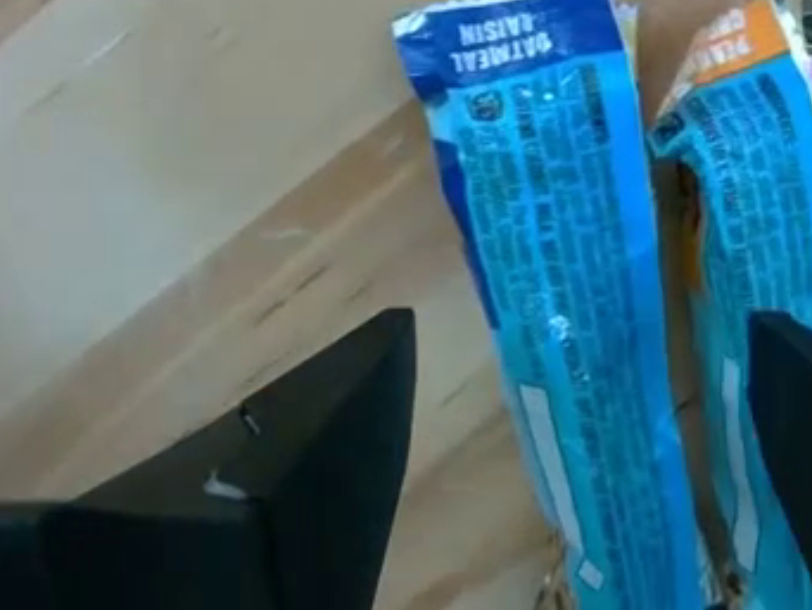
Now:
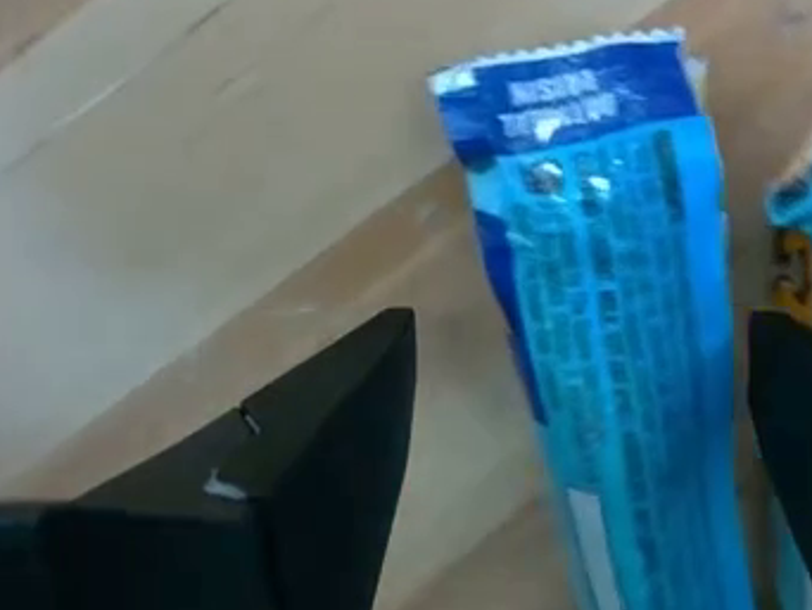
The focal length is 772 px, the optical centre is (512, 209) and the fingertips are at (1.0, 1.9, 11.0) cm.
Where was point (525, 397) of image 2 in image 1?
[480, 302]
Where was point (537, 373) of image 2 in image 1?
[489, 279]
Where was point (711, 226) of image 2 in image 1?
[631, 146]
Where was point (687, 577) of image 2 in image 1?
[627, 460]
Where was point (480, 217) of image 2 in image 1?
[438, 145]
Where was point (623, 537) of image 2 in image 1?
[568, 426]
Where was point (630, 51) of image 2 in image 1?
out of view
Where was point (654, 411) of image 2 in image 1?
[588, 310]
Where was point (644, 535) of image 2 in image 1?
[586, 423]
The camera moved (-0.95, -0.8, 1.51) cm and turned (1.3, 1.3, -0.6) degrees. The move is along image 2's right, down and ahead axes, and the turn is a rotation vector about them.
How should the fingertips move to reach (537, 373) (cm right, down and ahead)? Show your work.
Same point in image 1: (489, 279)
Lens distortion: small
Corrected for the turn = (489, 279) rotated by (-1.3, -1.3, 0.6) degrees = (471, 296)
Shift in y = 296 - 373 = -77 px
Pixels from centre = 296 - 209 = 87 px
Depth = (focal length * move down - pixels from centre * move ahead) / shift = (772 * (-0.8) - 87 * 1.51) / (-77) = (-617.6 - 131.37) / (-77) = -748.97 / (-77) = 9.7 cm
Right of the camera = (x - centre x) * depth / focal length = (537 - 512) * 9.7 / 772 = 0.3 cm
Down from the camera = (y - centre y) * depth / focal length = (373 - 209) * 9.7 / 772 = 2.1 cm
Offset = (right, down, depth) - fingertips = (0.3, 2.1, 9.7) - (1.0, 1.9, 11.0) = (-0.7, 0.2, -1.3) cm
Between the fingers? yes
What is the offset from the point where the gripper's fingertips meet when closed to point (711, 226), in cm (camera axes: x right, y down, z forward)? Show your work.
Same point in image 1: (631, 146)
Lens distortion: small
Corrected for the turn = (631, 146) rotated by (-1.3, -1.3, 0.6) degrees = (614, 165)
Shift in x = 614 - 711 = -97 px
Pixels from centre = 614 - 512 = 102 px
Depth = (focal length * move right - pixels from centre * move ahead) / shift = (772 * (-0.95) - 102 * 1.51) / (-97) = (-733.4 - 154.02) / (-97) = -887.42 / (-97) = 9.1 cm
Right of the camera = (x - centre x) * depth / focal length = (711 - 512) * 9.1 / 772 = 2.3 cm
Down from the camera = (y - centre y) * depth / focal length = (226 - 209) * 9.1 / 772 = 0.2 cm
Offset = (right, down, depth) - fingertips = (2.3, 0.2, 9.1) - (1.0, 1.9, 11.0) = (1.3, -1.7, -1.9) cm
Between the fingers? no
